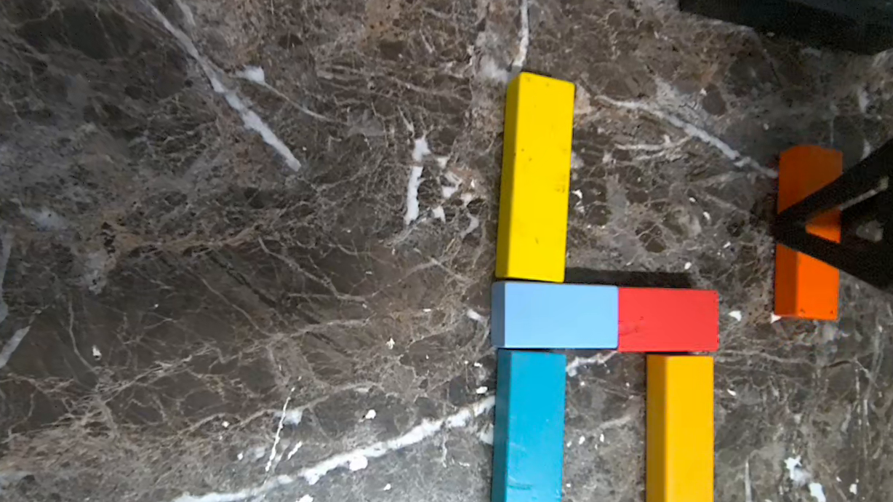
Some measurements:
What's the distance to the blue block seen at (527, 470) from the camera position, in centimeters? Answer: 22cm.
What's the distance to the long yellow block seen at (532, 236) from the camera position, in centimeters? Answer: 23cm.
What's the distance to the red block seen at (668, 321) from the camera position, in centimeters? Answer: 24cm.
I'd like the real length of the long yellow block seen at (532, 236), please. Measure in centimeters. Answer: 9cm.
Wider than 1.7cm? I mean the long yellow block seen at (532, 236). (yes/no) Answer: Yes.
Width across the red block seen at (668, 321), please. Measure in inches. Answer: 1in.
